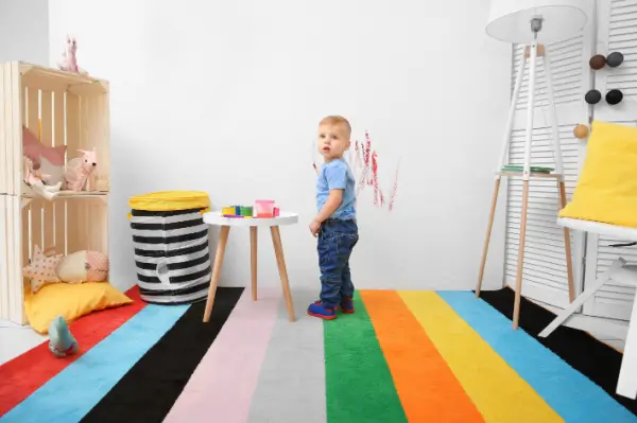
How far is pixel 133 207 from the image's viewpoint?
2.25 m

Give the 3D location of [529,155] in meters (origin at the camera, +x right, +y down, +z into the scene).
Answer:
(0.89, -0.24, 1.94)

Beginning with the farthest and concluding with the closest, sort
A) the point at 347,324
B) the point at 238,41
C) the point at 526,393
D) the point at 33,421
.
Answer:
the point at 238,41
the point at 347,324
the point at 526,393
the point at 33,421

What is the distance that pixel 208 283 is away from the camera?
2.39 m

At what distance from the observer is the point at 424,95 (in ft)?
8.30

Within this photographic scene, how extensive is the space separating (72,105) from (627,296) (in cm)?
283

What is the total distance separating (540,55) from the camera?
2100 millimetres

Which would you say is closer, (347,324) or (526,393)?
(526,393)

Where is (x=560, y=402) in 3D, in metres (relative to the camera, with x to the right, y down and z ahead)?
(0.69, 0.54, 1.30)

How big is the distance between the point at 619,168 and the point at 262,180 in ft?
5.45

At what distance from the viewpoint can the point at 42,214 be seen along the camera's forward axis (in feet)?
7.56

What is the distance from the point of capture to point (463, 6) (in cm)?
249

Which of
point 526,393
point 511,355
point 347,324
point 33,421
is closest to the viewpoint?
point 33,421

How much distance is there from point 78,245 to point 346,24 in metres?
1.88

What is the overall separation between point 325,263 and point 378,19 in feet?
4.54

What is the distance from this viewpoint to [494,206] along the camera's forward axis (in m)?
2.30

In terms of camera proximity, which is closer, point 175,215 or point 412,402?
point 412,402

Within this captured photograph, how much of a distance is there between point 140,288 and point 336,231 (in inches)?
40.6

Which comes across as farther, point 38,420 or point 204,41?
point 204,41

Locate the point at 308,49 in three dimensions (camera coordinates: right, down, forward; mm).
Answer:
(-55, -887, 2512)

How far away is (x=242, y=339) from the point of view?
1.76 metres

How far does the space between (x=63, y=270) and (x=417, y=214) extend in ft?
5.96

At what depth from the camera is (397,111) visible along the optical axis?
2533 millimetres
